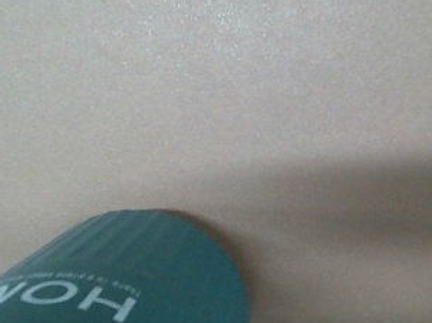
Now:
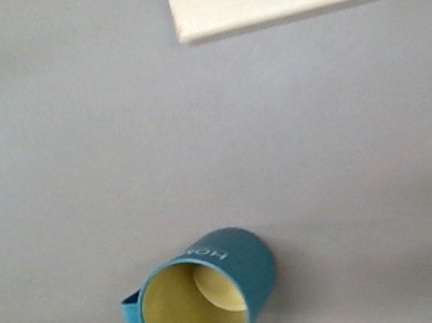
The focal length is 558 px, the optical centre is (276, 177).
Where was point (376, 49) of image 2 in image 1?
out of view
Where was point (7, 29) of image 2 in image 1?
out of view
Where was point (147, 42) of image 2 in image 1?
out of view
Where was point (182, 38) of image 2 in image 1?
out of view
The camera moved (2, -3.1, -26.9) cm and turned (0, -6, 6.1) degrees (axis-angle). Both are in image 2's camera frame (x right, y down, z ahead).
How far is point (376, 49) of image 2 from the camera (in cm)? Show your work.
In image 1: out of view, so can't triangulate
Depth ≈ 41.8 cm
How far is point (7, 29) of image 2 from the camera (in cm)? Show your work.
In image 1: out of view, so can't triangulate
Depth ≈ 48.3 cm
